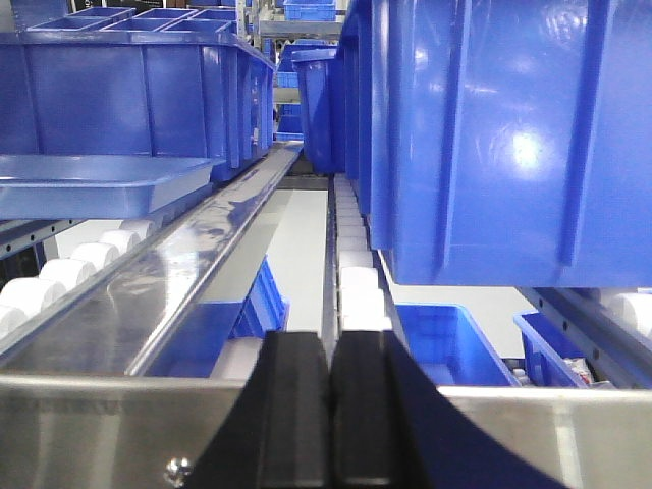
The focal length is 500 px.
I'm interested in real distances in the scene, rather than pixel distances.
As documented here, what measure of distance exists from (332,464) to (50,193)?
1.072ft

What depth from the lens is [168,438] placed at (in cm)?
17.3

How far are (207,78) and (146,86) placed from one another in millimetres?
70

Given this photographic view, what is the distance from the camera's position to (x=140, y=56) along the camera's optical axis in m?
0.563

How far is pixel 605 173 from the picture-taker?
27.1 cm

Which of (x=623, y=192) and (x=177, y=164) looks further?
(x=177, y=164)

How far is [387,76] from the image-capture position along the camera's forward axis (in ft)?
0.892

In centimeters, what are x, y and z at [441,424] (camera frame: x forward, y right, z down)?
(7.7, 1.8, 3.0)

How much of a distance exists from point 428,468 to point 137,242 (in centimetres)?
37.5

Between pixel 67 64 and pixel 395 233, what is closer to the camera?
pixel 395 233

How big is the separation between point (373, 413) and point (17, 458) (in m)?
0.153

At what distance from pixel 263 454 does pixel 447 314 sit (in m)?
1.213

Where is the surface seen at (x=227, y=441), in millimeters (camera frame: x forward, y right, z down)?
(76, -15, 32)

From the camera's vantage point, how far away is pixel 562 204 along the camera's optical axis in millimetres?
261

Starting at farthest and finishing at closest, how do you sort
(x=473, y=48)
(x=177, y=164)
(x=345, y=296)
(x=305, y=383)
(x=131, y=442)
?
1. (x=177, y=164)
2. (x=345, y=296)
3. (x=473, y=48)
4. (x=131, y=442)
5. (x=305, y=383)

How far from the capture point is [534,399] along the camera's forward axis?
17.8cm

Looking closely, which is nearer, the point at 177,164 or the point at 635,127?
the point at 635,127

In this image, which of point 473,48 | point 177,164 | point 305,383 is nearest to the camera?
point 305,383

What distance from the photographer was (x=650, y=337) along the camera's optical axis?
278mm

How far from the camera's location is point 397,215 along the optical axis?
0.287m

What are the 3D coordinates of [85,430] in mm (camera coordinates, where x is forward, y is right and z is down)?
(175, -83, 70)

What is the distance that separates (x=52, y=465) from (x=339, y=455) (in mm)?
144

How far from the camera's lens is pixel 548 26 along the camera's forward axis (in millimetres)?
248
